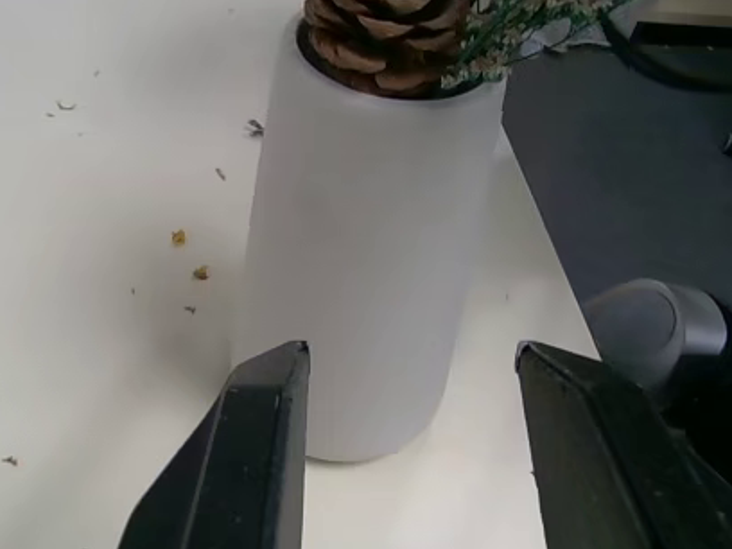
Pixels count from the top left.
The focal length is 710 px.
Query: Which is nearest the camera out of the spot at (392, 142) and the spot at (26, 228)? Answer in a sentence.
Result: Depth-wise, of the spot at (392, 142) and the spot at (26, 228), the nearer is the spot at (392, 142).
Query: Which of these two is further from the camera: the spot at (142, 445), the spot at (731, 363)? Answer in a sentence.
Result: Comparing how far the spot at (142, 445) and the spot at (731, 363) are from the camera, the farther is the spot at (731, 363).
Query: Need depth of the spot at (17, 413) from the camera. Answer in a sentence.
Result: The spot at (17, 413) appears at a camera distance of 0.239 m.
